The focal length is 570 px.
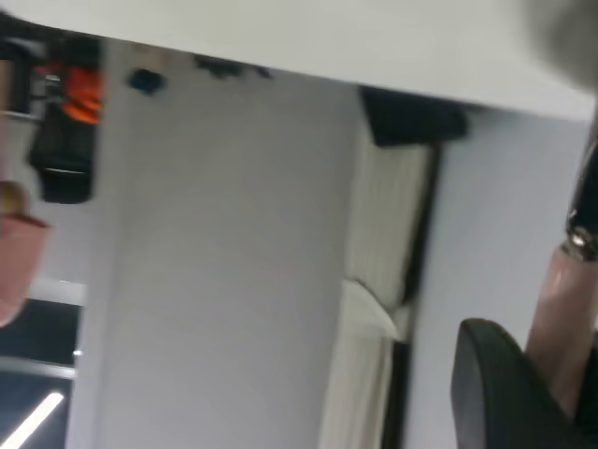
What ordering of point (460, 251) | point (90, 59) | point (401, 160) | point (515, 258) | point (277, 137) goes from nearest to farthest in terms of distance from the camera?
point (515, 258) < point (460, 251) < point (401, 160) < point (277, 137) < point (90, 59)

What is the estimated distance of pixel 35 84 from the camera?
3.232 metres

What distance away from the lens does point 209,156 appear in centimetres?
141.3

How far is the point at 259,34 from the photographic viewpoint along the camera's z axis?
469 mm

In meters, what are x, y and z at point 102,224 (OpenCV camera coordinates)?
(-0.502, -0.016, 1.424)

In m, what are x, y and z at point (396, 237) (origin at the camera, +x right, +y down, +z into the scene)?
(0.191, 0.012, 1.196)

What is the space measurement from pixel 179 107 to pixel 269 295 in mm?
513

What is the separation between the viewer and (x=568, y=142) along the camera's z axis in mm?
659

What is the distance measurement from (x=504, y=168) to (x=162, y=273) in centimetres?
89.6

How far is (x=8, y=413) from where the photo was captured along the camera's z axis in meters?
3.991

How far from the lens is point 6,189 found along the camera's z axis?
1.137 m

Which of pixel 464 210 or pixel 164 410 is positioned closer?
pixel 464 210

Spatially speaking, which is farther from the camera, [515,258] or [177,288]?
[177,288]

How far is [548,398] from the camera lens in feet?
0.307

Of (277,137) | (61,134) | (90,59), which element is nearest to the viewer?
(277,137)

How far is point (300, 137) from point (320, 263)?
1.034ft

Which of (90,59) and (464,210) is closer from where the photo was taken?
(464,210)

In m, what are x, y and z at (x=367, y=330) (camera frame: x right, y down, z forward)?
(0.134, 0.213, 1.224)

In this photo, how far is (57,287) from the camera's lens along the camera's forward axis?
160.49 inches

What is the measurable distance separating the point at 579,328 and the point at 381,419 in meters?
1.150

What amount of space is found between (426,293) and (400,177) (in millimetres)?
246

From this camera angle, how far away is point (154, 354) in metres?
1.423

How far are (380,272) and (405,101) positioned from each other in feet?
1.275
